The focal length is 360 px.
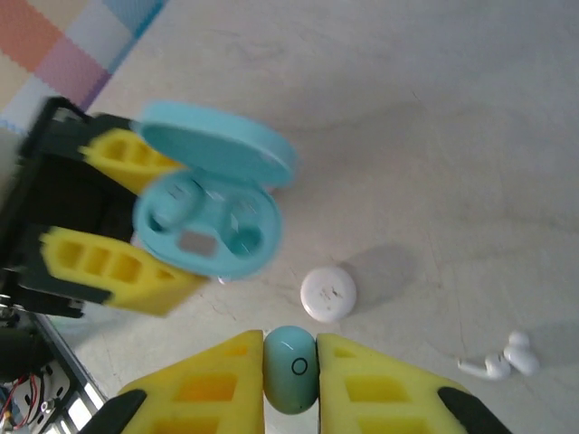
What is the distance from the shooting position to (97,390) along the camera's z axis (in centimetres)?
39.2

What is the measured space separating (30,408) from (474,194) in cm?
52.1

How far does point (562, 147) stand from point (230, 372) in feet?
1.120

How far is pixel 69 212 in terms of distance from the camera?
0.171 meters

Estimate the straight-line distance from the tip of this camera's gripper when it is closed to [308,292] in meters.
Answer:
0.224

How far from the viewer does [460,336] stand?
10.78 inches

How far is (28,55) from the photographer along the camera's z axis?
1.884 ft

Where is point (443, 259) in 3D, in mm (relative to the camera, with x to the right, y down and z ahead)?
(134, 35, 299)

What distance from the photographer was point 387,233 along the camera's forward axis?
326 millimetres

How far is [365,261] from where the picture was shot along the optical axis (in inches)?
12.79

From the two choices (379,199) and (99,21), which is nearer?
(379,199)

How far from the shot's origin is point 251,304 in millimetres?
355

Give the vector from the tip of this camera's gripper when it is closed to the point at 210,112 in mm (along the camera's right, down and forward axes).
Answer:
(-25, -68, 19)

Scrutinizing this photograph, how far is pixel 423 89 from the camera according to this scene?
0.366 meters

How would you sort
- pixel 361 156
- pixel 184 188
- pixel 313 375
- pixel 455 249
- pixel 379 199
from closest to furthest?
1. pixel 313 375
2. pixel 184 188
3. pixel 455 249
4. pixel 379 199
5. pixel 361 156

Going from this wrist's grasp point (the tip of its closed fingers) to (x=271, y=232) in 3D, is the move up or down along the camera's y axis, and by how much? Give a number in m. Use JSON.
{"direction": "up", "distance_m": 0.030}

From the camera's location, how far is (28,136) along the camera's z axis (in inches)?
6.47

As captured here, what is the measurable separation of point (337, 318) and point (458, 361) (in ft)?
0.317

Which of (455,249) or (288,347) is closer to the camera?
(288,347)

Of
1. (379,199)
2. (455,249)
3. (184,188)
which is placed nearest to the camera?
(184,188)

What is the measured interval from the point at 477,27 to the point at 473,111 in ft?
0.346

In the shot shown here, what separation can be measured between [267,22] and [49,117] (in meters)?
0.421

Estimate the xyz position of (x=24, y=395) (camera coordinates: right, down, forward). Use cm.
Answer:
(-30.7, 20.9, 41.6)

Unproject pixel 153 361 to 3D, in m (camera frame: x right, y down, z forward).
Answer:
(-0.140, 0.152, 0.376)

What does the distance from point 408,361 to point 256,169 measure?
0.226 meters

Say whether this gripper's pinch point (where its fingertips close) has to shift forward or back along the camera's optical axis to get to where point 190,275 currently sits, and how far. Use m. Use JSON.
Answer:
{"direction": "forward", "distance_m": 0.048}

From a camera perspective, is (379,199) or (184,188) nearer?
(184,188)
